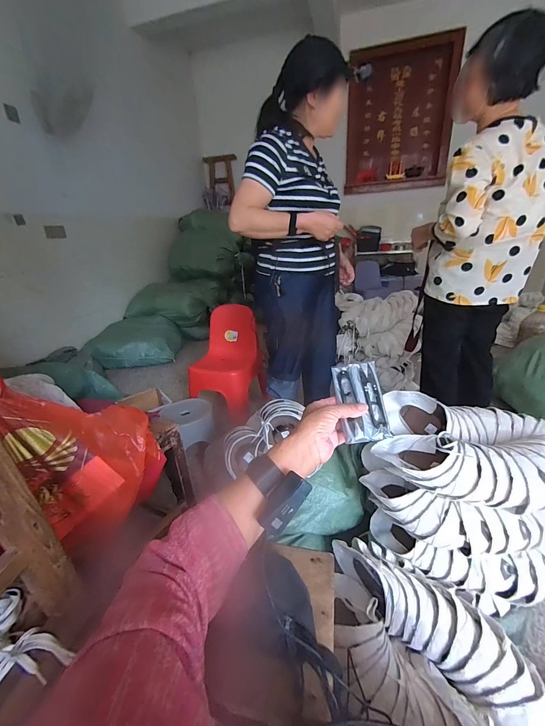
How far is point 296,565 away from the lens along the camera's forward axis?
55.6cm

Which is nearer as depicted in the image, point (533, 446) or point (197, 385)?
point (533, 446)

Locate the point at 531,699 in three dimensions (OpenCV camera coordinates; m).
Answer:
(0.515, 0.670, 0.599)

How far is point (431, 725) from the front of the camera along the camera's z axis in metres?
0.566

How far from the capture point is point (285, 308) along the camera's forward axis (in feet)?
3.831

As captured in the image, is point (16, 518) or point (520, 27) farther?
point (520, 27)

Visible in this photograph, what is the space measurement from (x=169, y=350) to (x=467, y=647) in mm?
2348

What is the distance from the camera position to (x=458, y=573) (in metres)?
0.762

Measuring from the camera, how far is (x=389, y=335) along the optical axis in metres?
1.647

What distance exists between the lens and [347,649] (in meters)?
0.690

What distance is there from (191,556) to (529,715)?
2.651 ft

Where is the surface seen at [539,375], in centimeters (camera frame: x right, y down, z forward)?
(127.0, 6.1, 143.5)

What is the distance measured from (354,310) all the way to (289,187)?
1.072 metres

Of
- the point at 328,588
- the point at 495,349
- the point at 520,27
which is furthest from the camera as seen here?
the point at 495,349

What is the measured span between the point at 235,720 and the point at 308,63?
1565mm

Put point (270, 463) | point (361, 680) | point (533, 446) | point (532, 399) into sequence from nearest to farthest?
point (270, 463) → point (361, 680) → point (533, 446) → point (532, 399)

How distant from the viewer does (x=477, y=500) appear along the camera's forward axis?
705mm

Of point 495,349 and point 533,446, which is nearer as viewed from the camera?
point 533,446

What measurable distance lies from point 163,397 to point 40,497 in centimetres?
122.7

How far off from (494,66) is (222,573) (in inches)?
55.68

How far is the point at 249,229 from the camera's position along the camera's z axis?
97.0 centimetres

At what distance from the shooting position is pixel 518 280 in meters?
1.027

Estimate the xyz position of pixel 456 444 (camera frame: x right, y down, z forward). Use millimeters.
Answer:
(456, 201, 749)
